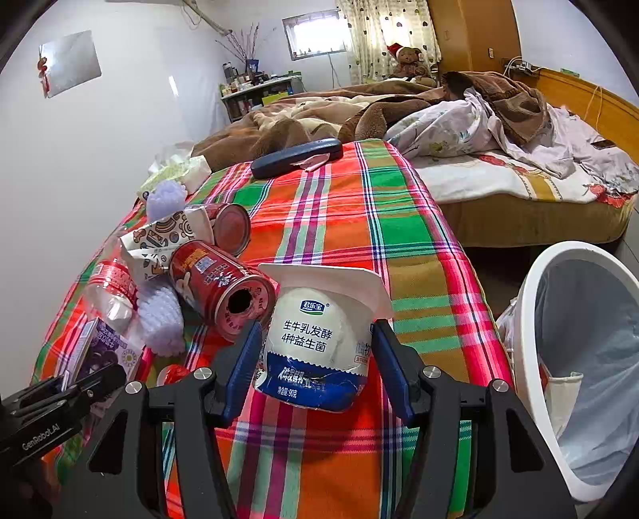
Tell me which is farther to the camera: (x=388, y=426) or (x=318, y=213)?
(x=318, y=213)

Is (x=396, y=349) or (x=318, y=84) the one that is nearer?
(x=396, y=349)

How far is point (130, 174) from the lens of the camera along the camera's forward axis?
103.6 centimetres

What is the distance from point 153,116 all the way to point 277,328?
5.741ft

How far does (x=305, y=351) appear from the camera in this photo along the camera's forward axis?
0.092 m

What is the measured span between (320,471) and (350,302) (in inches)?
3.55

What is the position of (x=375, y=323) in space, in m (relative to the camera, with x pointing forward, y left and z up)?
(0.106, -0.028, -0.026)

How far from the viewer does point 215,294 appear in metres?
0.133

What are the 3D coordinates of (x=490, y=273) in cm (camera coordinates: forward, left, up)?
(63.9, -56.7, -2.8)

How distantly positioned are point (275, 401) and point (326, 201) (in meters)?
0.209

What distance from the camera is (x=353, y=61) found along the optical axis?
5.805ft

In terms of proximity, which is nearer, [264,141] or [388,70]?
[264,141]

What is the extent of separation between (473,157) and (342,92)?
1.050 meters

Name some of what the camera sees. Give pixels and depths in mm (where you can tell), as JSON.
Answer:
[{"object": "white yogurt cup", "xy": [319, 343], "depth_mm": 93}, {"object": "bed", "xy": [519, 175]}, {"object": "dark case", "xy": [295, 158], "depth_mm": 343}, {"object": "white trash bin", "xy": [531, 319]}, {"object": "red can", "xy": [219, 291], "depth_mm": 133}]

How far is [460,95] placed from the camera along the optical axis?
23.20 inches

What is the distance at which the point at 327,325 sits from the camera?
0.313 ft

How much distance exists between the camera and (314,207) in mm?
264

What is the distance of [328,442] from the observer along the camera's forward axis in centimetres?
10.3
